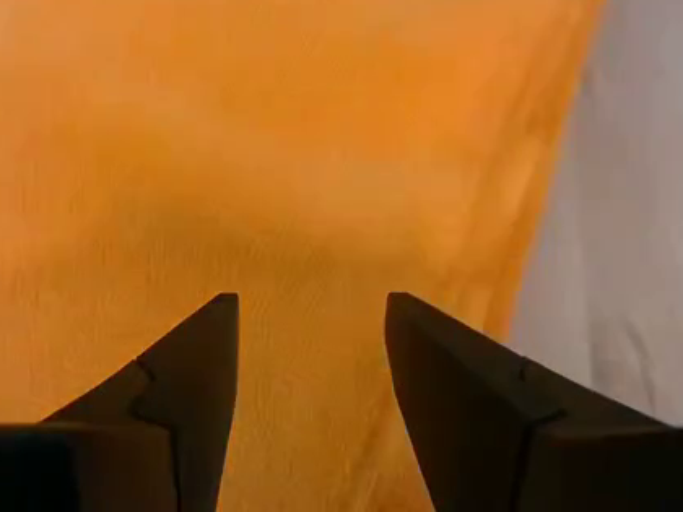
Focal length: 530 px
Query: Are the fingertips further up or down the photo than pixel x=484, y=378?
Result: up
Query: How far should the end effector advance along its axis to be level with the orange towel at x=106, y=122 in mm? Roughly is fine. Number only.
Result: 46
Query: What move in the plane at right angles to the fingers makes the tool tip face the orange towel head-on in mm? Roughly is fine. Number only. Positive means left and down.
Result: [54, -31]
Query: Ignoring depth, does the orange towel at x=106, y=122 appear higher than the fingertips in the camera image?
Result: yes
